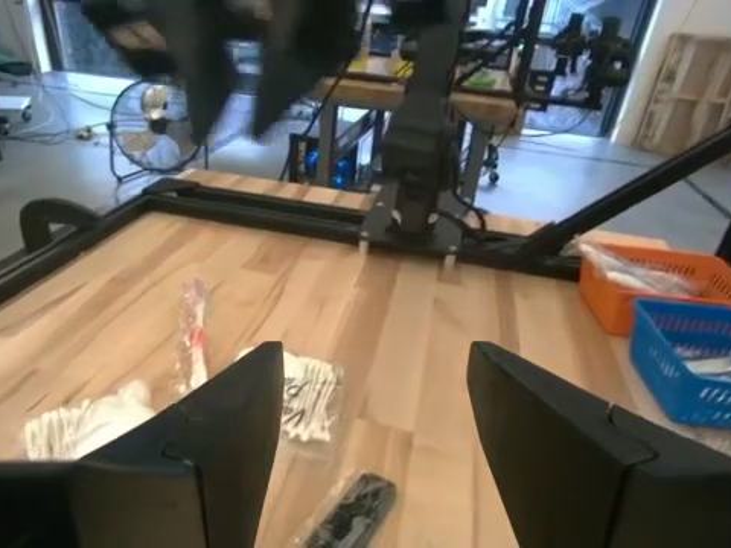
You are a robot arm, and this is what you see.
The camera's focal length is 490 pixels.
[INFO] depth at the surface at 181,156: 3.03 m
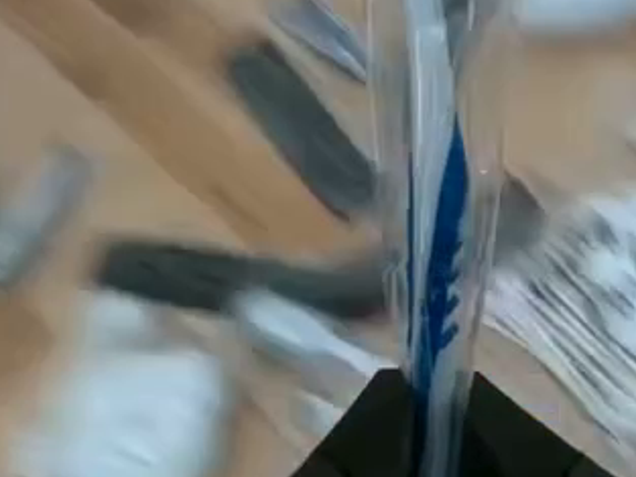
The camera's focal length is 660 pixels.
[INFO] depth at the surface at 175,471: 0.24 m
